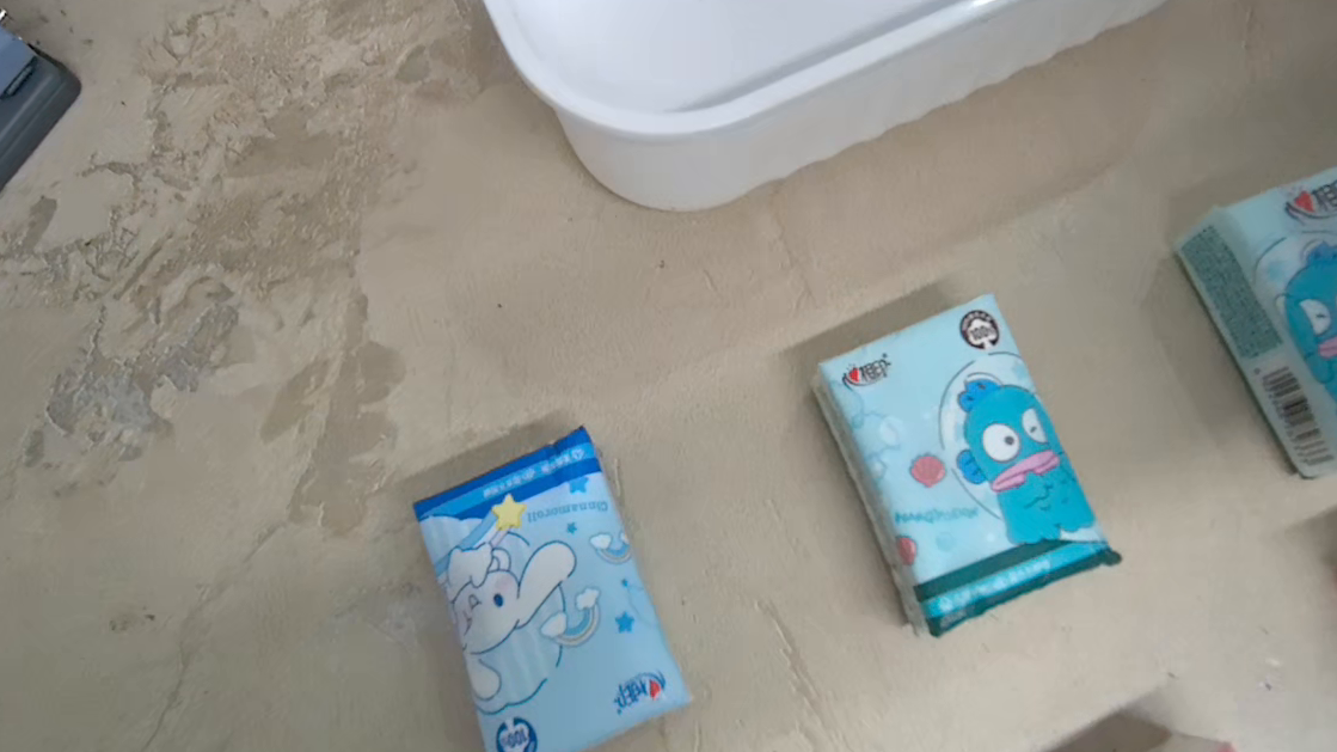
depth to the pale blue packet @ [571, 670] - 7.7 in.
